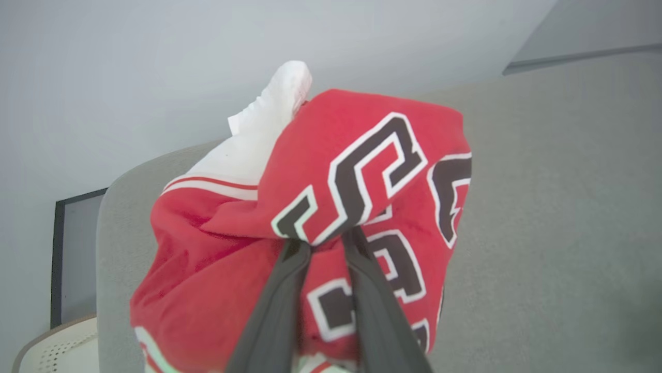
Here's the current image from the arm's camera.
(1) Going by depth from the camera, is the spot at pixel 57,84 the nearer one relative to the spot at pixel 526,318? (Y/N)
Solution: N.
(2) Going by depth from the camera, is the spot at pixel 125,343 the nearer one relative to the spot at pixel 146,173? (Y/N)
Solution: Y.
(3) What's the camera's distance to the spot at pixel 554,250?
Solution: 32.7 cm.
